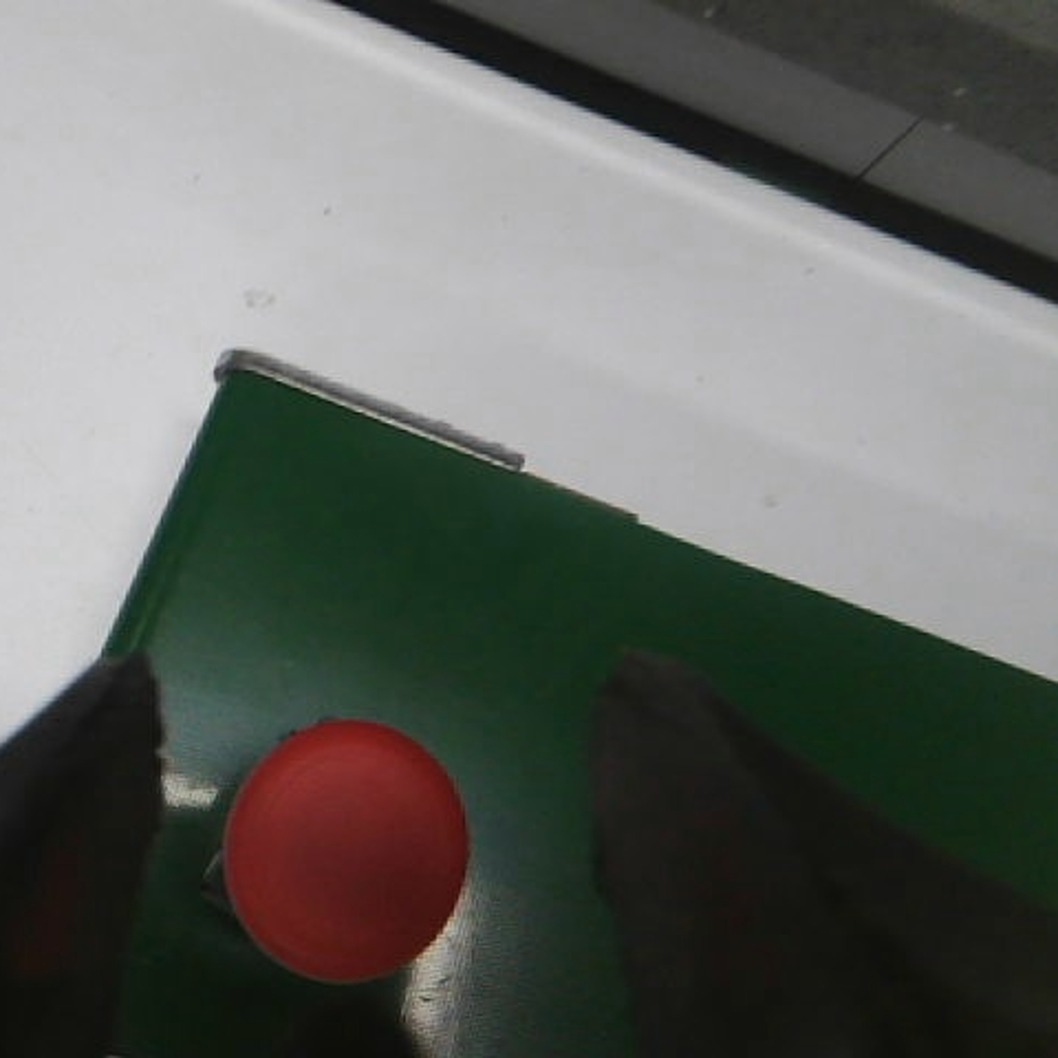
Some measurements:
Q: how wide would u say the red button at column 344, row 832 is
Roughly is fine. Reply in plain English.
A: 35 millimeters
